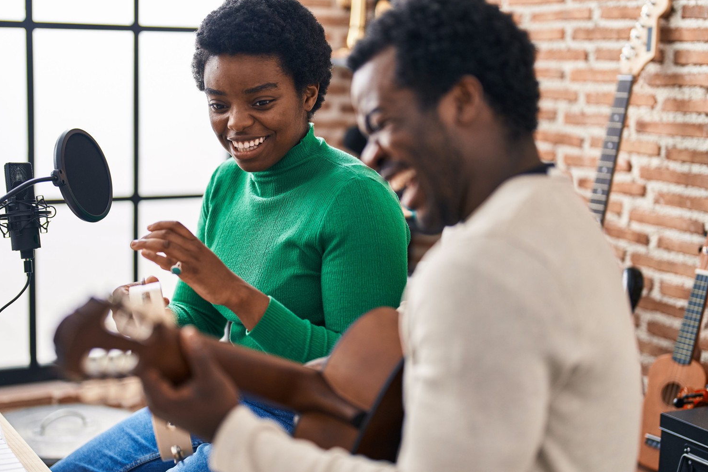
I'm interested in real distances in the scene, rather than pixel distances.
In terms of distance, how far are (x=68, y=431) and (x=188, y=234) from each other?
1601 millimetres

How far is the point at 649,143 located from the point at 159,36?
1781 mm

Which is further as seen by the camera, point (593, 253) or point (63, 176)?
point (63, 176)

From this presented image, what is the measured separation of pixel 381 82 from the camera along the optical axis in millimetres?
900

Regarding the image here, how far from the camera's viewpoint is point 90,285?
9.91 feet

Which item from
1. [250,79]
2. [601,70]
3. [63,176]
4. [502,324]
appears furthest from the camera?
[601,70]

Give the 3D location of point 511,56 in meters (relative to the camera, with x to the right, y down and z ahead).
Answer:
(0.17, -0.20, 0.91)

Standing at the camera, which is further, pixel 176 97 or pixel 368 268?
pixel 176 97

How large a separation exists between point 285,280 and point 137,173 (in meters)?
1.69

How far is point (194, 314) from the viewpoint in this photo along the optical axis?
181 centimetres

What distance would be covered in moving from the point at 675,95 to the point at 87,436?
7.09ft

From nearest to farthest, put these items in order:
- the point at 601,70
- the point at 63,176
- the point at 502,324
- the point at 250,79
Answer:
the point at 502,324, the point at 63,176, the point at 250,79, the point at 601,70

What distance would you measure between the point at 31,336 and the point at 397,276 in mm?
1904

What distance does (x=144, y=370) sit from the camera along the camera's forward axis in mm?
821

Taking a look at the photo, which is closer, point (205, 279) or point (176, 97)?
point (205, 279)

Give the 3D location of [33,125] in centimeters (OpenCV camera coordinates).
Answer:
(-112, -39, 285)

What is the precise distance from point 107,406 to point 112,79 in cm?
121

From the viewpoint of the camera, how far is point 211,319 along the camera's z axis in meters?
1.84

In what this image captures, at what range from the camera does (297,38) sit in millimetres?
1666

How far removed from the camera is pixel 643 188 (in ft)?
8.83

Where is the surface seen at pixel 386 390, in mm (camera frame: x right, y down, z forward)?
(36, 173, 924)

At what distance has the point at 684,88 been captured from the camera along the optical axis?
2540mm

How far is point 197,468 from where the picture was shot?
1.41 m
